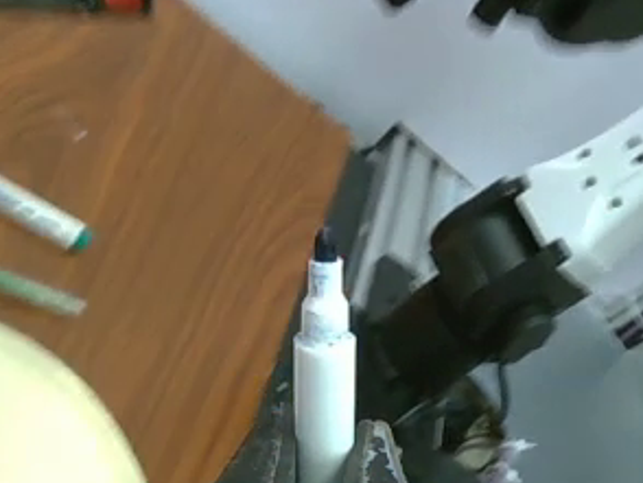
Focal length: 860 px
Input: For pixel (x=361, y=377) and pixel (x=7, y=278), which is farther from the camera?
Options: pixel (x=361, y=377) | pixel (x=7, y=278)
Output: pixel (x=361, y=377)
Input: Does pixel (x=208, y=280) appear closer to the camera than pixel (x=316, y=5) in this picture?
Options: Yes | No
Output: Yes
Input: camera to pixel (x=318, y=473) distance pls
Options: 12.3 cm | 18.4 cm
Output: 12.3 cm
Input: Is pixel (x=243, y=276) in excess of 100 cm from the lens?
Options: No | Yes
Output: No
